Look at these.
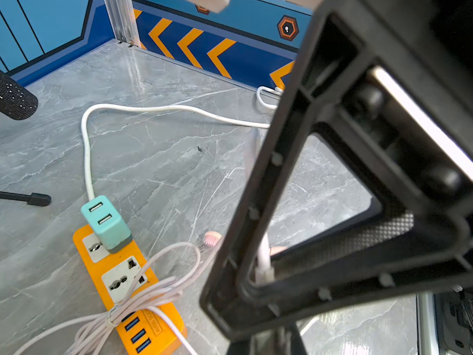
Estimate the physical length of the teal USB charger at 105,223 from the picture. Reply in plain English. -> I'd put the teal USB charger at 105,223 at 5.6 cm.
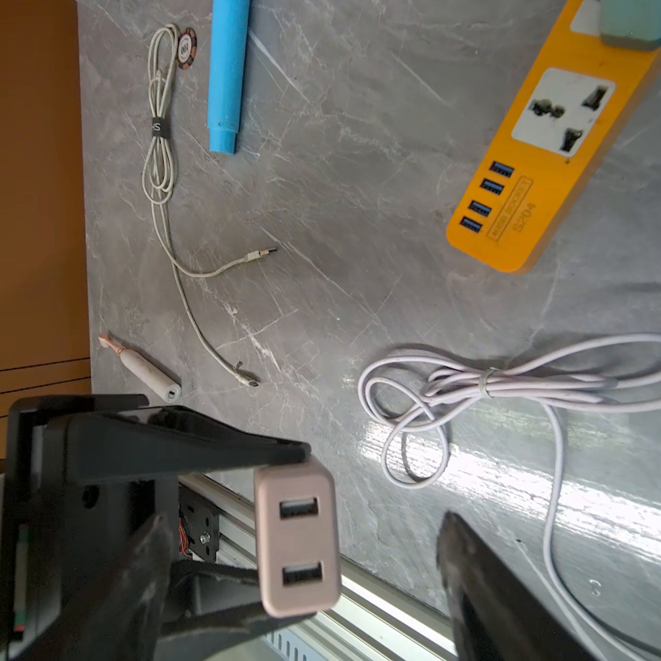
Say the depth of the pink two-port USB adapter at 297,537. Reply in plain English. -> 11.8 cm.
